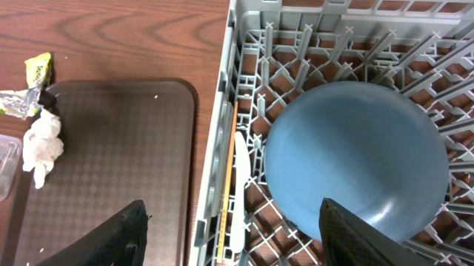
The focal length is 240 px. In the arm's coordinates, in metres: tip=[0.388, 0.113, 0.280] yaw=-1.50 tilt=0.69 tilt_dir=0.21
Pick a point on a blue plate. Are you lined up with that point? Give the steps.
Blue plate: at (356, 151)
Going straight down, the gripper lands at: (255, 200)
Offset right in the picture ≈ 0.105 m
Offset up in the picture ≈ 0.051 m
Picture right, in the arm's axes = (cos(yaw), sin(yaw)) = (cos(-1.50), sin(-1.50)) = (0.071, -0.997)
Picture up, in the arm's axes = (-sin(yaw), cos(yaw)) = (0.997, 0.071)
Move = offset right × picture right + offset up × picture up = 0.105 × (0.071, -0.997) + 0.051 × (0.997, 0.071) = (0.058, -0.101) m
Target = tip + move = (0.388, 0.113) + (0.058, -0.101) = (0.446, 0.012) m
Length of the move = √(0.058² + (-0.101)²) = 0.116 m
Lined up (within 0.02 m)? 0.116 ≥ 0.02, so no
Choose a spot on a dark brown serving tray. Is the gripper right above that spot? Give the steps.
Dark brown serving tray: at (122, 165)
Going straight down, the gripper lands at: (255, 200)
Offset right in the picture ≈ -0.222 m
Offset up in the picture ≈ 0.055 m
Picture right, in the arm's axes = (cos(yaw), sin(yaw)) = (cos(-1.50), sin(-1.50)) = (0.071, -0.997)
Picture up, in the arm's axes = (-sin(yaw), cos(yaw)) = (0.997, 0.071)
Move = offset right × picture right + offset up × picture up = -0.222 × (0.071, -0.997) + 0.055 × (0.997, 0.071) = (0.039, 0.225) m
Target = tip + move = (0.388, 0.113) + (0.039, 0.225) = (0.427, 0.338) m
Length of the move = √(0.039² + 0.225²) = 0.228 m
Lined up (within 0.02 m)? 0.228 ≥ 0.02, so no
